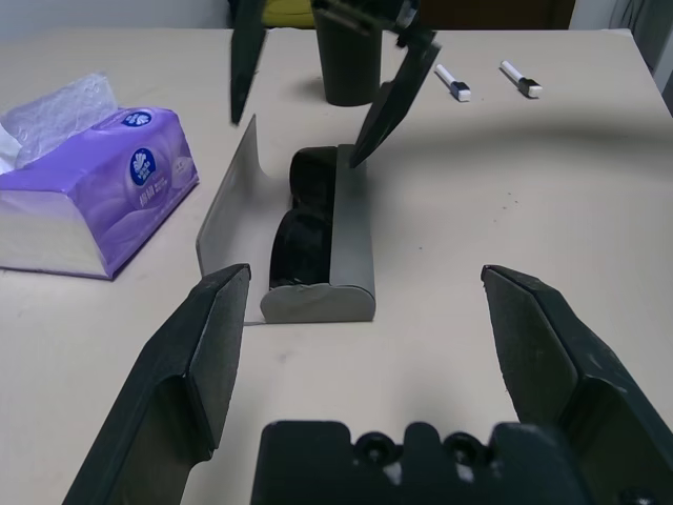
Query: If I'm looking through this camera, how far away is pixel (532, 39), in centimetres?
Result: 59.1
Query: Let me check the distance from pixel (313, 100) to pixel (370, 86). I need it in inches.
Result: 2.7
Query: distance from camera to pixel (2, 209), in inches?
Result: 9.2
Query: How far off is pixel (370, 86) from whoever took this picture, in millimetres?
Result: 436
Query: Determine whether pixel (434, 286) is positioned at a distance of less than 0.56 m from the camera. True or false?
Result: True
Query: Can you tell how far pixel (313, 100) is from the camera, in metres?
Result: 0.468
